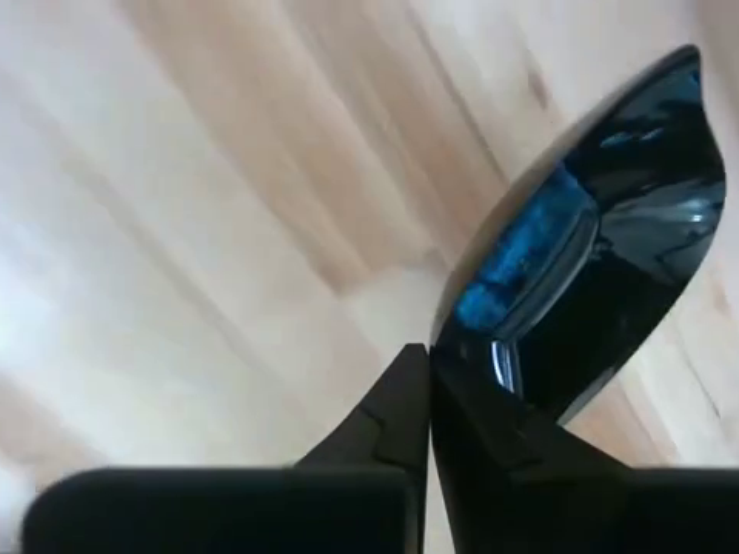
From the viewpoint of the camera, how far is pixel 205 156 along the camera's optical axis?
177 mm

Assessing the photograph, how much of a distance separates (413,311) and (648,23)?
127 mm

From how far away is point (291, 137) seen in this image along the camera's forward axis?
0.174 m

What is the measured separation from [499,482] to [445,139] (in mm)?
135

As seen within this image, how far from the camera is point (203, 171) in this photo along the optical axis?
0.179 m

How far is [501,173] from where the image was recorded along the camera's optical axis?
0.179m

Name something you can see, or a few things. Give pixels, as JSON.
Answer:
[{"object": "glossy black mini plate", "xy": [588, 270]}]

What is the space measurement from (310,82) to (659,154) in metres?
0.109

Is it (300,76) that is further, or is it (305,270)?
(305,270)

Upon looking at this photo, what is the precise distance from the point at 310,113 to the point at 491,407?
0.419 feet

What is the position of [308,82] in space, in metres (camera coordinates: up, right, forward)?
(0.065, -0.020, 0.167)

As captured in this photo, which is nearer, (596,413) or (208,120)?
(208,120)

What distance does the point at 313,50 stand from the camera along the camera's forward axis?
16.4cm

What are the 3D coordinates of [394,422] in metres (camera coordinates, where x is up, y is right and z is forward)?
(-0.020, 0.004, 0.070)

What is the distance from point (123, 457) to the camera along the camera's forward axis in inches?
8.97

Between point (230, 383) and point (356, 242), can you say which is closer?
point (356, 242)

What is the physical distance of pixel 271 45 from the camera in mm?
163

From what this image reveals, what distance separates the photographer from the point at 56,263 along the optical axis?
0.192 metres
